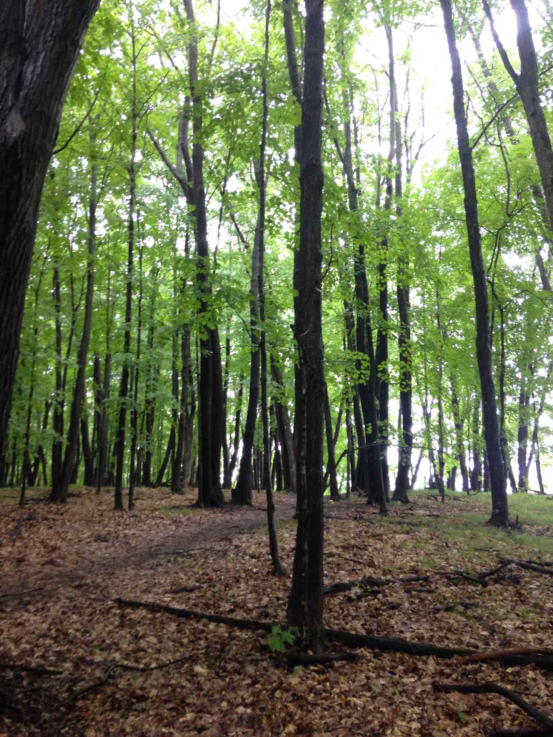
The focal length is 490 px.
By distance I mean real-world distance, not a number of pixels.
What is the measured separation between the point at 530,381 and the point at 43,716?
19848 millimetres

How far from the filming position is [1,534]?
33.9 ft

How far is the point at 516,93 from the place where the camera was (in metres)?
10.5

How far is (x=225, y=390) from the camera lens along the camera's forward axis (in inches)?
896

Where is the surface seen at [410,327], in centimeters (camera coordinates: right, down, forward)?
(427, -130, 1554)

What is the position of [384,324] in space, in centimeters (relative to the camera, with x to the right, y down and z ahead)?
(281, -115, 1269)

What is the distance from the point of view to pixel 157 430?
87.9 ft

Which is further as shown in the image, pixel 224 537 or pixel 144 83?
pixel 144 83

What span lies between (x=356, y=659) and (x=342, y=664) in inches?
6.5

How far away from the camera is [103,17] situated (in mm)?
6219

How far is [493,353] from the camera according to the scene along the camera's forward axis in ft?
59.8

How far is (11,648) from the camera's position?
5.38 metres

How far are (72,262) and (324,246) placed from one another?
6126mm

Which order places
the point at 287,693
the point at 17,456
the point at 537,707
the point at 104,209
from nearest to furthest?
1. the point at 537,707
2. the point at 287,693
3. the point at 104,209
4. the point at 17,456

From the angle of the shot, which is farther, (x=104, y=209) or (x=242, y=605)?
(x=104, y=209)

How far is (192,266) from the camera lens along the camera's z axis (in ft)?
26.2

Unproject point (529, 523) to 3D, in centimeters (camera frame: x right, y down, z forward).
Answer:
(614, 376, 1180)

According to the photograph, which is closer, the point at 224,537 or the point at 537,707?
the point at 537,707

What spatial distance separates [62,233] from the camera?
33.6 feet

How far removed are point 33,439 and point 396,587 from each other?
1042 centimetres

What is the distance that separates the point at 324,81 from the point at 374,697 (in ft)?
36.2

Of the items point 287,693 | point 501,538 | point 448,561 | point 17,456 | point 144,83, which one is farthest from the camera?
point 17,456

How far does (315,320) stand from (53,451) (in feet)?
47.9
